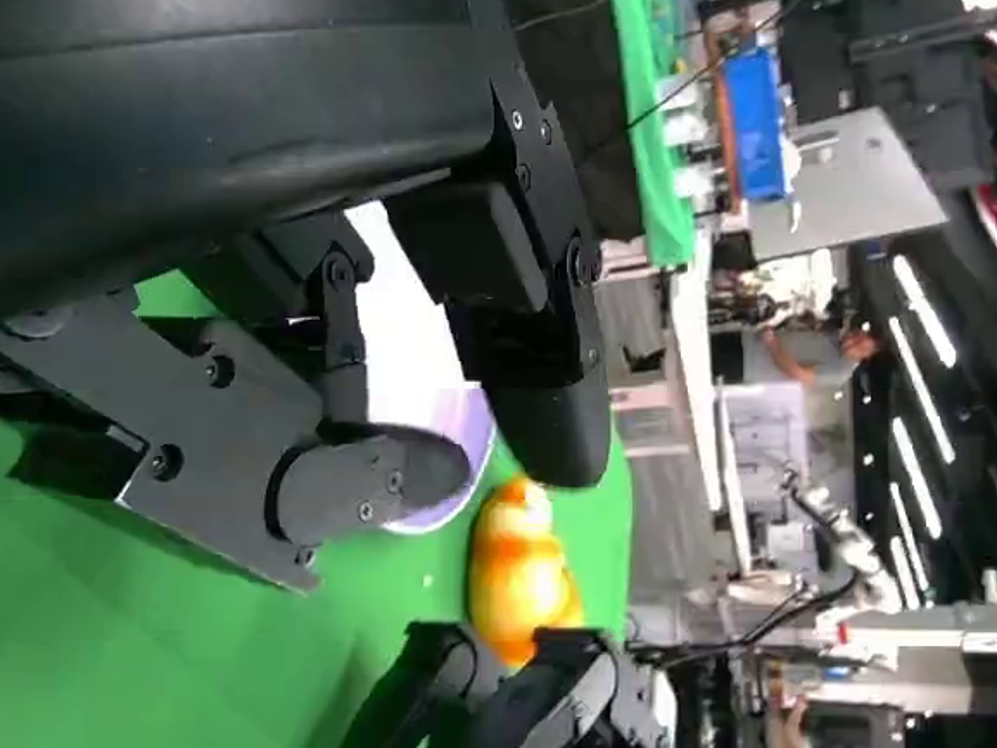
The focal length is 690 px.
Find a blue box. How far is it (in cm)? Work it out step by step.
Position in the image: (752, 125)
Endpoints: (747, 49), (765, 198)
Apparent span = sqrt((765 - 747)^2 + (198 - 49)^2) = 150 px
Actual span ≈ 25.2 cm
Distance = focal length * actual span / apparent span = 690 * 25.2 / 150 = 115.9 cm
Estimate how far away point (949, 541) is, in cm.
399.1
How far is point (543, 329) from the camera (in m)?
0.140
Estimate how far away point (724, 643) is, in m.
2.807
